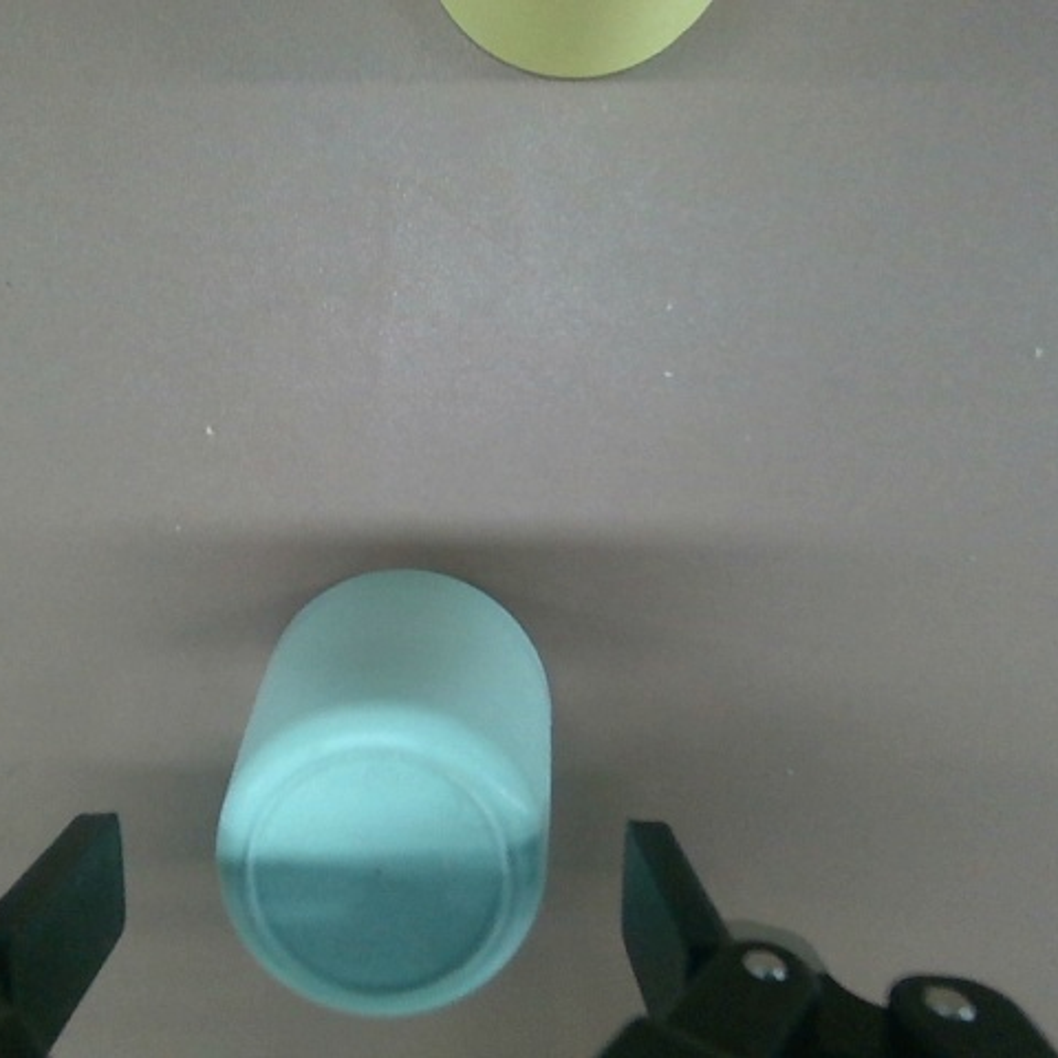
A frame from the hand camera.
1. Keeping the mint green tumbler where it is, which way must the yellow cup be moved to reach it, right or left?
Left
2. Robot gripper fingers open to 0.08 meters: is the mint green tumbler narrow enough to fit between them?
Yep
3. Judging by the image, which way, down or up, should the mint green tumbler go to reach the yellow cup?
Up
